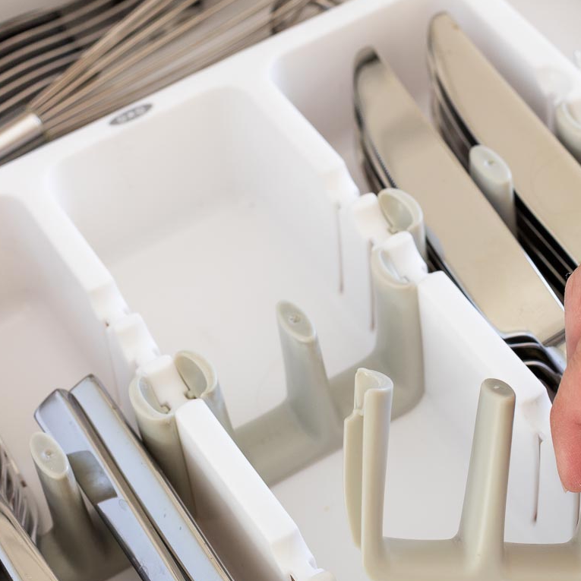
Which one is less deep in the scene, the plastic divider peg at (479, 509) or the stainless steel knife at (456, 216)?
The plastic divider peg.
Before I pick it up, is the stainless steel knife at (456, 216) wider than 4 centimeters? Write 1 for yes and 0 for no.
0
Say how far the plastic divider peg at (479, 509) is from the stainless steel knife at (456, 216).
Roughly 13.4 centimeters.
